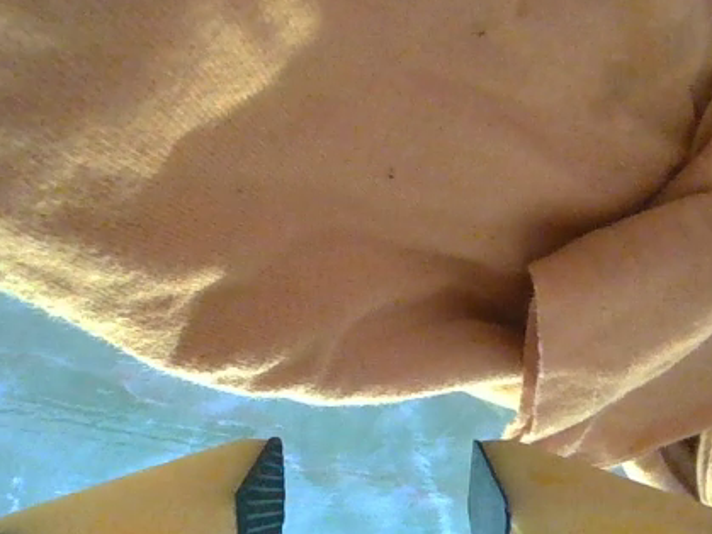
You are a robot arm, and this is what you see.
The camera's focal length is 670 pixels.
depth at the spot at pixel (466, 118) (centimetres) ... 11.9
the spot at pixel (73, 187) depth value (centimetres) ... 9.0
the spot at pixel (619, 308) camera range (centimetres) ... 13.5
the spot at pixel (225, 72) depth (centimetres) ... 9.2
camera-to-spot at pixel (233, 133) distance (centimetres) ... 10.0
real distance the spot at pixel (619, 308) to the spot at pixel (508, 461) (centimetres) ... 6.3
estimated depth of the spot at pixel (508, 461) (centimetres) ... 8.5
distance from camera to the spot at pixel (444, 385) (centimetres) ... 13.8
